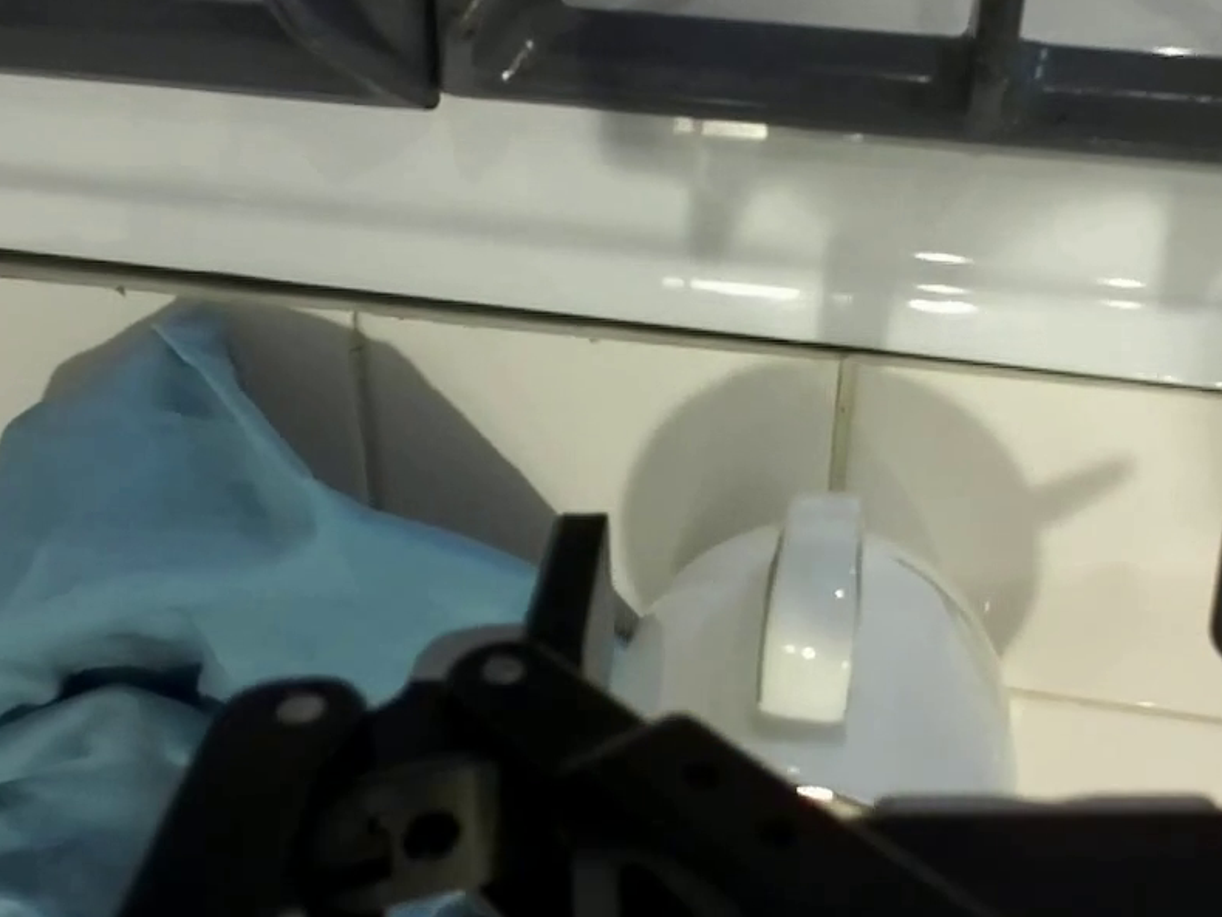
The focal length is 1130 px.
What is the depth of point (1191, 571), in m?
0.242
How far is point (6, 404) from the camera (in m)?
0.284
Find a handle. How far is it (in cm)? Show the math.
Location: (812, 617)
Edge pixels: (797, 721), (828, 494)
Apparent size = sqrt((828 - 797)^2 + (721 - 494)^2) = 229 px
Real size: about 3.4 cm
Depth = focal length * real size / apparent size = 1130 * 3.4 / 229 = 16.8 cm
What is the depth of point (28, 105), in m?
0.251
